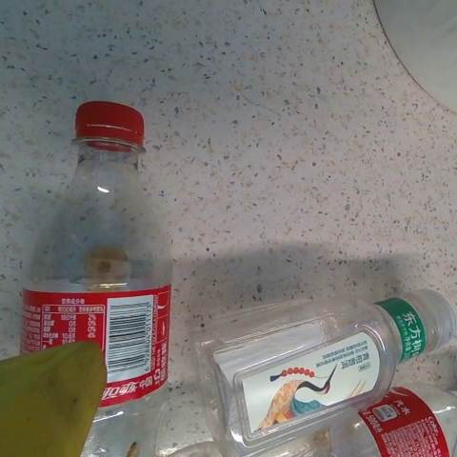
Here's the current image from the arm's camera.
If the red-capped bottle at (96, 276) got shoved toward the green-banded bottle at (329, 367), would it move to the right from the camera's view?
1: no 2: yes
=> 2
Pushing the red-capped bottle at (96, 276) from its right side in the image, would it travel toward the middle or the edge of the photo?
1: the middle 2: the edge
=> 2
